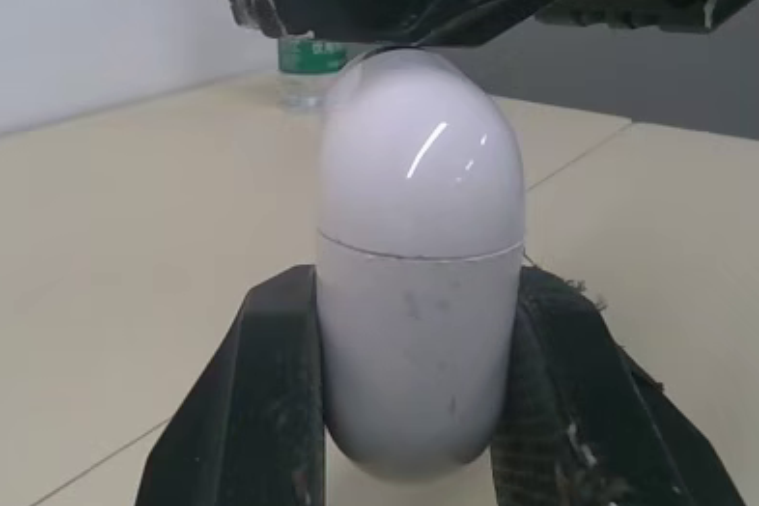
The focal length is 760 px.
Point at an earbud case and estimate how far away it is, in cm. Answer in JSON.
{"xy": [418, 244], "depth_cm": 6.9}
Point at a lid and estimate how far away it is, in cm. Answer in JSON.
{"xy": [421, 155], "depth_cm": 7.0}
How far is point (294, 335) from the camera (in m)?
0.07
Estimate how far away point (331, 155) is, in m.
0.07
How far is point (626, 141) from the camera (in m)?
0.61
